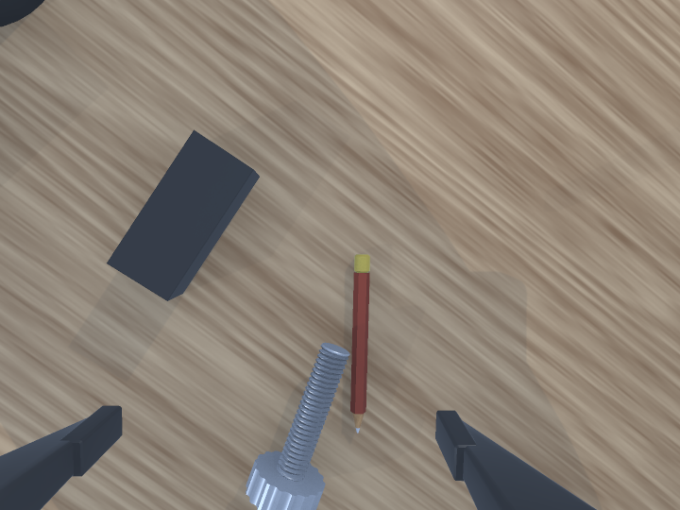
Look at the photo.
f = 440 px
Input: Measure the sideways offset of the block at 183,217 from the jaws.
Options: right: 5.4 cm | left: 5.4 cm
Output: left: 5.4 cm
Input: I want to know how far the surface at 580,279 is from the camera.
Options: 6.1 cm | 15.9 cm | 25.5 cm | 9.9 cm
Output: 25.5 cm
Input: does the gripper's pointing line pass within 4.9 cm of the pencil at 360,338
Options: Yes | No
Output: Yes
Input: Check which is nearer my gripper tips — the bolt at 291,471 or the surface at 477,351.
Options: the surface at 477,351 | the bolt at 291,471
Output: the bolt at 291,471
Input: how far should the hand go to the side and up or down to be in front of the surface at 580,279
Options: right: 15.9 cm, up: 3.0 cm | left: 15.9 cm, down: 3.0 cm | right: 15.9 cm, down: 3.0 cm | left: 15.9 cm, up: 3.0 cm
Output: right: 15.9 cm, up: 3.0 cm
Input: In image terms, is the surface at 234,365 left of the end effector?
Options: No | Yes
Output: Yes
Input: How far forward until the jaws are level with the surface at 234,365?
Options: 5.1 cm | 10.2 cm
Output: 10.2 cm
